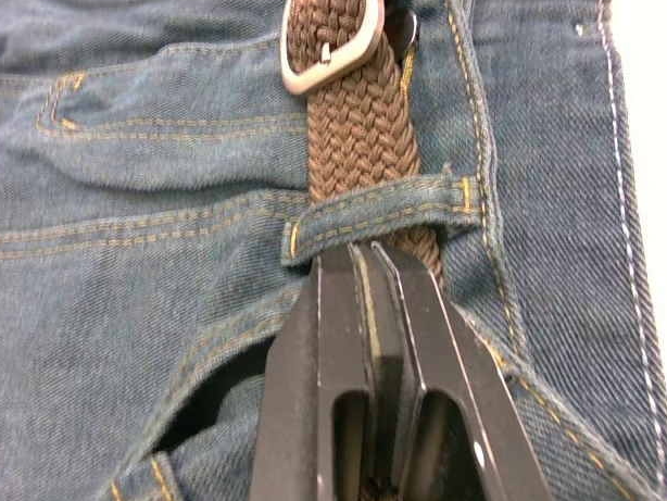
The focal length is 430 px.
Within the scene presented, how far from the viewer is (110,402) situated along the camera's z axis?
0.337ft

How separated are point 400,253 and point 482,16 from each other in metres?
0.086

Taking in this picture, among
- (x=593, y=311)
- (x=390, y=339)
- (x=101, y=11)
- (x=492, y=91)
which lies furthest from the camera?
(x=101, y=11)

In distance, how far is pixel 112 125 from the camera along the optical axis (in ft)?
0.451

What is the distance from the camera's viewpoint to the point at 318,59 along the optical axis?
10.8cm

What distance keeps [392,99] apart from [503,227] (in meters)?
0.040

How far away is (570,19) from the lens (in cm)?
11.9

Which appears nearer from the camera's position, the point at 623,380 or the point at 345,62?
the point at 623,380

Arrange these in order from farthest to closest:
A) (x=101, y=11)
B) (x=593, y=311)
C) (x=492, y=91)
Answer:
1. (x=101, y=11)
2. (x=492, y=91)
3. (x=593, y=311)

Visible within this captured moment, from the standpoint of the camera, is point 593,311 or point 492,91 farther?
point 492,91

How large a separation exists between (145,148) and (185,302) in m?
0.052

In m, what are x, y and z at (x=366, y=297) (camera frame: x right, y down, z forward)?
(0.005, 0.008, 0.069)

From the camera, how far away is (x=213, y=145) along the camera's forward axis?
0.405 feet

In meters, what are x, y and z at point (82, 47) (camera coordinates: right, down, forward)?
(-0.100, -0.081, 0.168)

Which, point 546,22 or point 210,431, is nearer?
point 210,431

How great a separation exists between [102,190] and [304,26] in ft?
0.253

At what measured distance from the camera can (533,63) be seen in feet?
0.380

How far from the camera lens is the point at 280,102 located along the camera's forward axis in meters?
0.124

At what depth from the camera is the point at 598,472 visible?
2.58 inches

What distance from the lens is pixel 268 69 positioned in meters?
0.129

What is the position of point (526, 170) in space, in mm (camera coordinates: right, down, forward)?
(47, -20, 105)

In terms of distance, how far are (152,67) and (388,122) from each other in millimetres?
95
